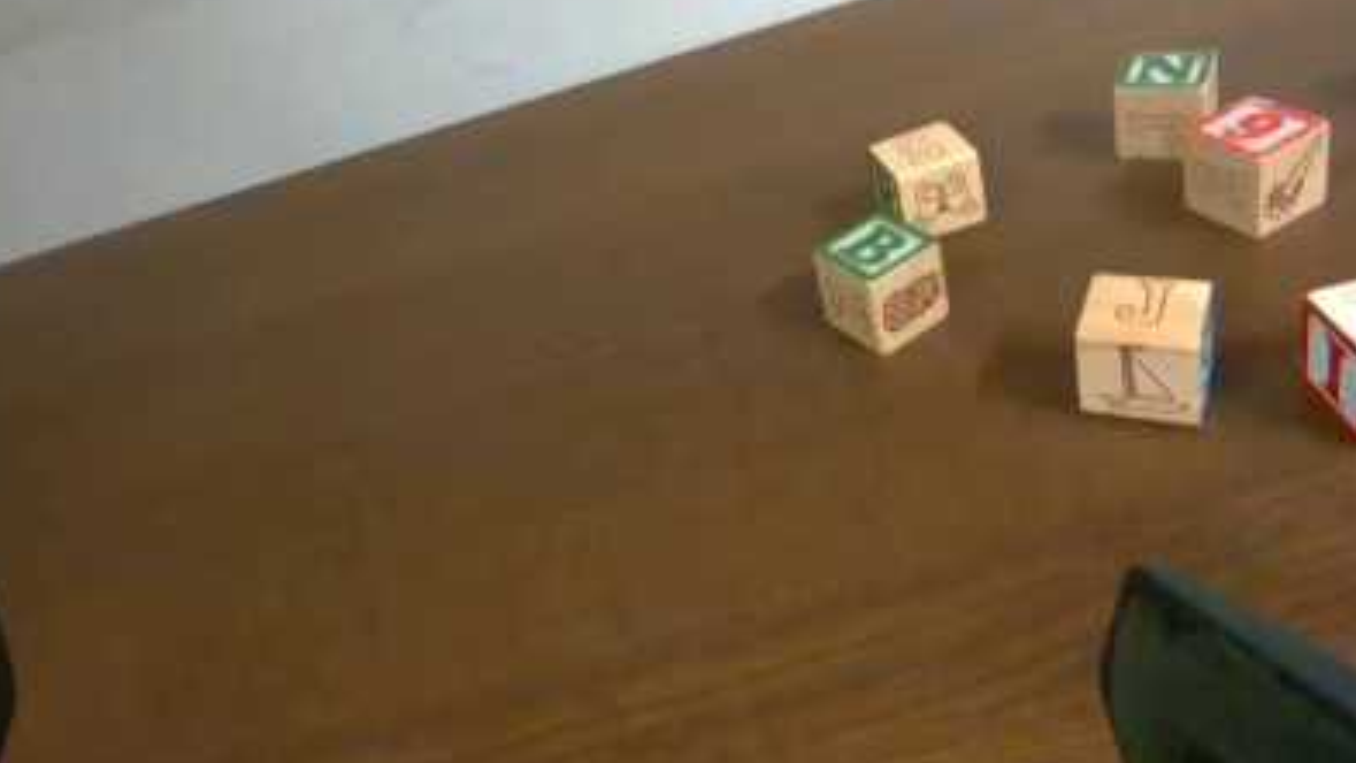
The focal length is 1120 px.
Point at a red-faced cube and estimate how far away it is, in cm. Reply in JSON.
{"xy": [1257, 146], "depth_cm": 35.0}
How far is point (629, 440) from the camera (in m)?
0.371
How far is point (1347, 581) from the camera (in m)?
0.256
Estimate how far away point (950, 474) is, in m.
0.318
